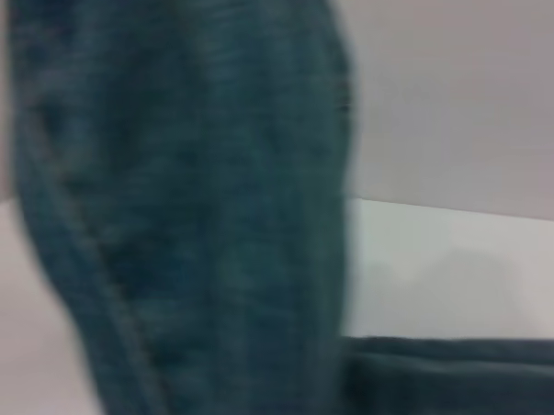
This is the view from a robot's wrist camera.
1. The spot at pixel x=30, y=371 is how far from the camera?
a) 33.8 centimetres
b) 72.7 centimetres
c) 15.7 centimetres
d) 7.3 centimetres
a
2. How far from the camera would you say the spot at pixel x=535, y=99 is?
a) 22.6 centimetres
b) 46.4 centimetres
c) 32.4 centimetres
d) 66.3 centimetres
c
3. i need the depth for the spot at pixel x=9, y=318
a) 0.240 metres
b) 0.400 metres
b
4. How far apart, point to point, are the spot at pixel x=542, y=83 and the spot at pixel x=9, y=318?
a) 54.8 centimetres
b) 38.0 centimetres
b
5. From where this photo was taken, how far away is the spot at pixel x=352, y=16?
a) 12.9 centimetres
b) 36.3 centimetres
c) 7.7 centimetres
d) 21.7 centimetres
b
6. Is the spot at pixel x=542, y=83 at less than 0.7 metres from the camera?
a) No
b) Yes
b
